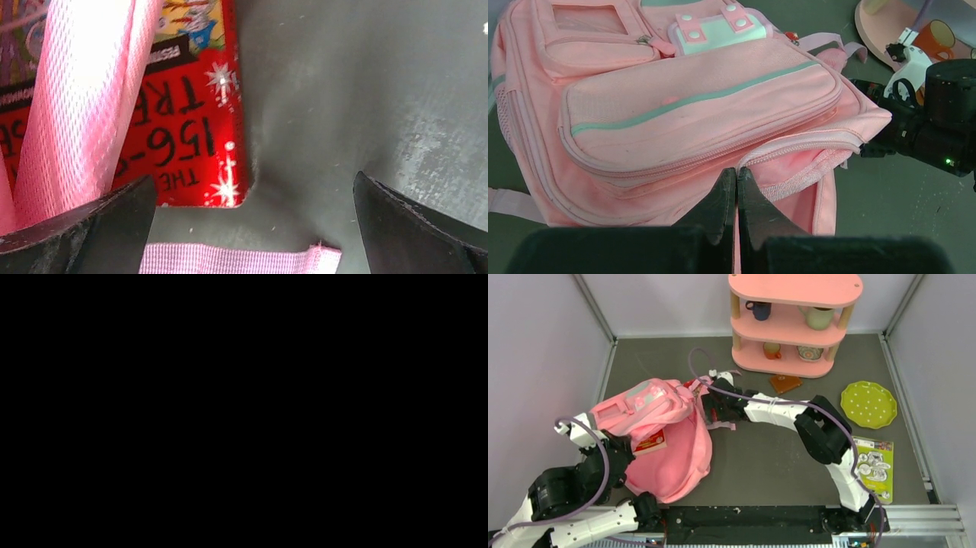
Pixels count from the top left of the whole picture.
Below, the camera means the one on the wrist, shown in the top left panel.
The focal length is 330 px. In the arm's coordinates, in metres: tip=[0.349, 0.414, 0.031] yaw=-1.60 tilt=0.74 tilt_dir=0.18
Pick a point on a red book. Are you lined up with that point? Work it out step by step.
Red book: at (193, 118)
Spot straight below the gripper: (260, 174)
Offset right in the picture ≈ -0.024 m
Offset up in the picture ≈ 0.028 m
Picture right, in the arm's axes = (cos(yaw), sin(yaw)) = (cos(-1.60), sin(-1.60)) = (-0.029, -1.000)
Picture up, in the arm's axes = (-sin(yaw), cos(yaw)) = (1.000, -0.029)
Move = offset right × picture right + offset up × picture up = -0.024 × (-0.029, -1.000) + 0.028 × (1.000, -0.029) = (0.029, 0.023) m
Target = tip + move = (0.349, 0.414) + (0.029, 0.023) = (0.378, 0.437) m
Distance to move = √(0.029² + 0.023²) = 0.037 m
Lined up (within 0.02 m)? 0.037 ≥ 0.02, so no
